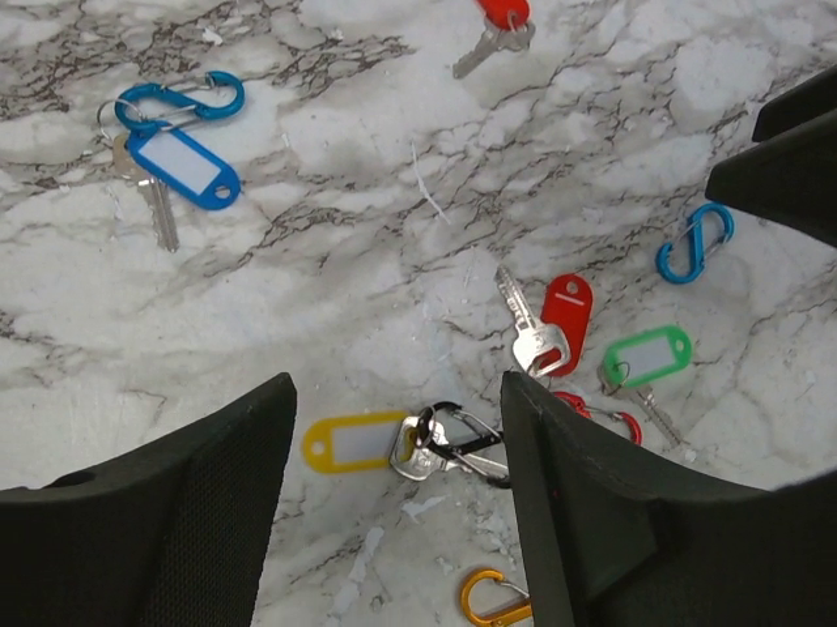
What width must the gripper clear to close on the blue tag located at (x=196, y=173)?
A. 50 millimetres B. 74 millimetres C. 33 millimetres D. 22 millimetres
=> D
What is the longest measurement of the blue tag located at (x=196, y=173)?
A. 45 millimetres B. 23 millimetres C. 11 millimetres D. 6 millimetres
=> A
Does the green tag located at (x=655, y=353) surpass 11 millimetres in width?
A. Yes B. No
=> A
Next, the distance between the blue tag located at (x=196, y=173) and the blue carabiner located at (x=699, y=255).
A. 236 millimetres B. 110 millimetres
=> A
